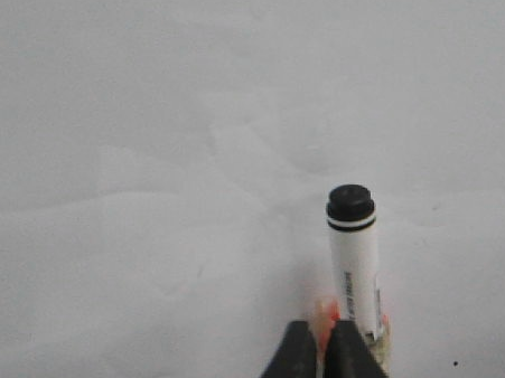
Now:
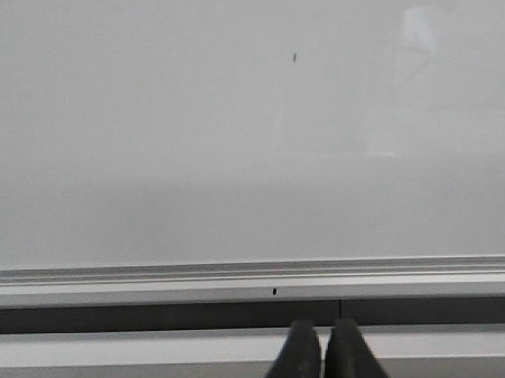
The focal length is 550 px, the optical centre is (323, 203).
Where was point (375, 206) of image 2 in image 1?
out of view
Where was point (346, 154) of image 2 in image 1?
out of view
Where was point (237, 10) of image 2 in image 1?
out of view
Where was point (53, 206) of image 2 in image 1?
out of view
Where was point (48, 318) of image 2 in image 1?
out of view
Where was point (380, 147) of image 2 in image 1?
out of view
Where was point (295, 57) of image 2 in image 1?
out of view
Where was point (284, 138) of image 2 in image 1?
out of view
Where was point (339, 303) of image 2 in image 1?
out of view
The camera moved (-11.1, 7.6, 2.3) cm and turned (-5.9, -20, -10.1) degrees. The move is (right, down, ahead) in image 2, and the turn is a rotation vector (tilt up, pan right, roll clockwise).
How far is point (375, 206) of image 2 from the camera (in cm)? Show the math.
Same point in image 1: out of view, so can't triangulate
Depth ≈ 22.4 cm
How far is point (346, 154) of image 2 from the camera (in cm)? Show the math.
Same point in image 1: out of view, so can't triangulate
Depth ≈ 21.0 cm
